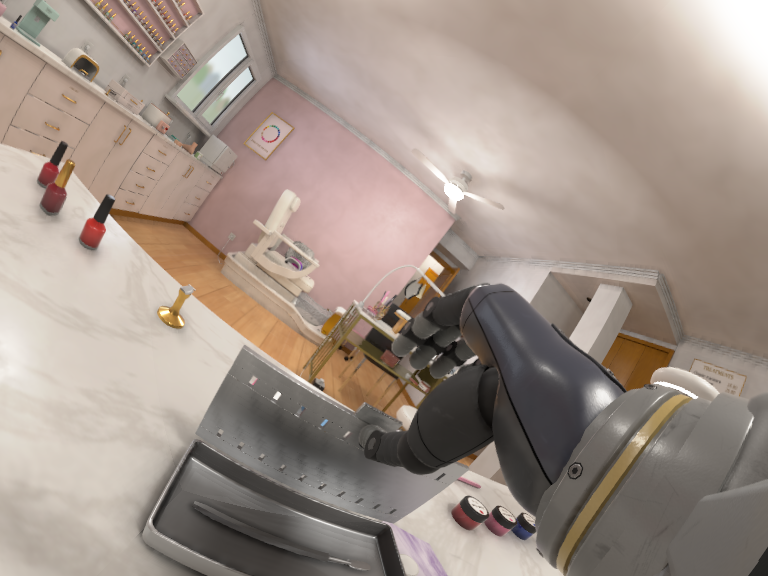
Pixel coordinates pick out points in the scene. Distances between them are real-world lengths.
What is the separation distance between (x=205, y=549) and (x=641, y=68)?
5.968 ft

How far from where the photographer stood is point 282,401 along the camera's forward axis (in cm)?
16.1

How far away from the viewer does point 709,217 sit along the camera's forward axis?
3.137 ft

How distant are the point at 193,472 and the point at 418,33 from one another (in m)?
2.303

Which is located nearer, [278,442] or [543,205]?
[278,442]

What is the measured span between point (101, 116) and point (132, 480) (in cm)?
225.9

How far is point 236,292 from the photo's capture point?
2938mm

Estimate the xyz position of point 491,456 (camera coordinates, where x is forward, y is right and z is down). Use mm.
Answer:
(2254, 959, 1503)

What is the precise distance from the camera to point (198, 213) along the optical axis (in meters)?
3.416

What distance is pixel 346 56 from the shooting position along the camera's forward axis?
7.154 ft

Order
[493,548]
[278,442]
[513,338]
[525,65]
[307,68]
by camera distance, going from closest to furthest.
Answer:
1. [513,338]
2. [278,442]
3. [493,548]
4. [525,65]
5. [307,68]

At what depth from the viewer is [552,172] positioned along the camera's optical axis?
1.910m

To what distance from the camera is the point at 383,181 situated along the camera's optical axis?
12.569 feet

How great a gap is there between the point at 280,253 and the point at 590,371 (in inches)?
154.57

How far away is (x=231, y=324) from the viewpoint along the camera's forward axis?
2.209 m

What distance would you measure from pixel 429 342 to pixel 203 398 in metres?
0.218

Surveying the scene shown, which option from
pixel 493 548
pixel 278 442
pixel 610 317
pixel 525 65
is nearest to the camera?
pixel 278 442

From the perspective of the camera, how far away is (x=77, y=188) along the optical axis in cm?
29.9

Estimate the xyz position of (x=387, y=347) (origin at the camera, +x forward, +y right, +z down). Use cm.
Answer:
(299.8, 3.6, 60.5)

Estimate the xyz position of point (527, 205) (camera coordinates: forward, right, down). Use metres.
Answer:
(2.571, 1.379, -0.793)

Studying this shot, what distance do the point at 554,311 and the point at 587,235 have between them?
125.2 cm

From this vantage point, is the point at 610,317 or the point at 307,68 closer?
the point at 610,317
